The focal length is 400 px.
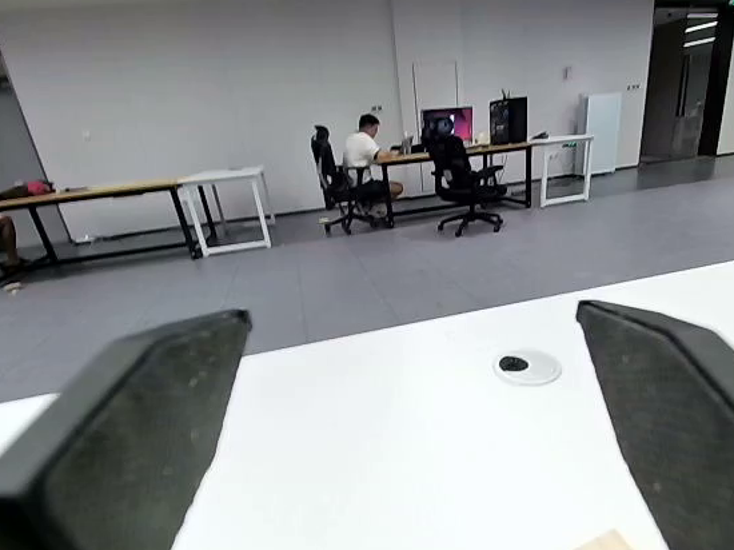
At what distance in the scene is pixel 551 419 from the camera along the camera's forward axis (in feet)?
1.09

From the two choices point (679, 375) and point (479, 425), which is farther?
point (479, 425)

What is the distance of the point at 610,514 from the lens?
242 mm

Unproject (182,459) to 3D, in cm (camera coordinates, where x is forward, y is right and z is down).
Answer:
(6.9, -3.1, 3.2)

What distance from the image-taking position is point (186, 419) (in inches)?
2.81

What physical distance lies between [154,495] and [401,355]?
39.6 cm

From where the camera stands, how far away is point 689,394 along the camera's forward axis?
0.06 metres

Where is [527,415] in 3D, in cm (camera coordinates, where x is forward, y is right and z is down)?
(34.1, 14.2, 12.4)

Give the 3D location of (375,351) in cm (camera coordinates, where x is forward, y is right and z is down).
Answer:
(46.2, 1.1, 8.9)

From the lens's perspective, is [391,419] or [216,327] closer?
[216,327]

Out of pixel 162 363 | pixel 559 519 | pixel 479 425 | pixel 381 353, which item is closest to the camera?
pixel 162 363

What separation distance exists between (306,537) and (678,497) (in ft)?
0.84

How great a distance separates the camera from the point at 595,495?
0.842 ft

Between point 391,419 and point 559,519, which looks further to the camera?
point 391,419

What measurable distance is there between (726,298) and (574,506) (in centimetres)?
41.3

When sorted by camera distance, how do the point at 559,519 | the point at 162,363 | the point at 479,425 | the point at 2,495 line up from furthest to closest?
the point at 479,425 > the point at 559,519 > the point at 162,363 > the point at 2,495

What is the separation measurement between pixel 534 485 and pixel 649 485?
9.59 inches

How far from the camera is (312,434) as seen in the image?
0.35m

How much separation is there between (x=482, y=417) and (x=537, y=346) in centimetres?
13.4

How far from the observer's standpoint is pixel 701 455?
0.178 ft

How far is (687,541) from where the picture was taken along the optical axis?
0.06 m

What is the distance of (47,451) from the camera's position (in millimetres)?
49

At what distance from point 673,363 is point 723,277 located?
25.39 inches
